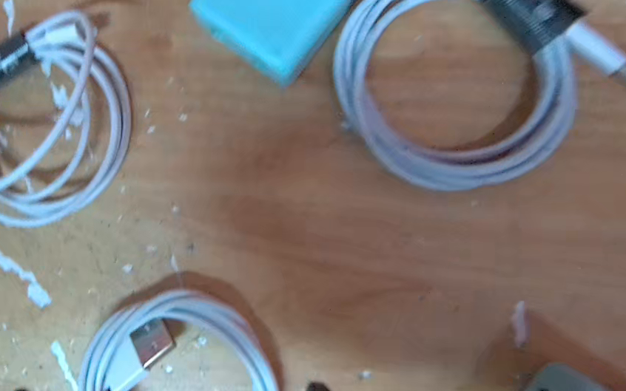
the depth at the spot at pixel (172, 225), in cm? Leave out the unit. 17.4
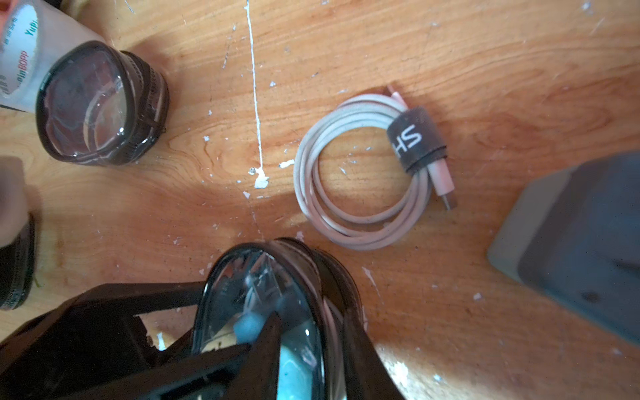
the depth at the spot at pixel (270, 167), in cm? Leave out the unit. 14.6
